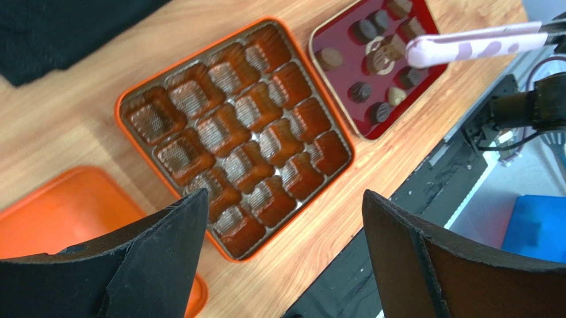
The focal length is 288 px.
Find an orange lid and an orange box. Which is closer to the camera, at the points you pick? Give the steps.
Orange lid: at (66, 206), depth ≈ 25.2 cm
Orange box: at (119, 106), depth ≈ 22.4 cm
Comparison: 22.4 < 25.2
Answer: orange box
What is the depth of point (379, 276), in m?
0.120
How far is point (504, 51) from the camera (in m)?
0.227
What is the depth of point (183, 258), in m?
0.110
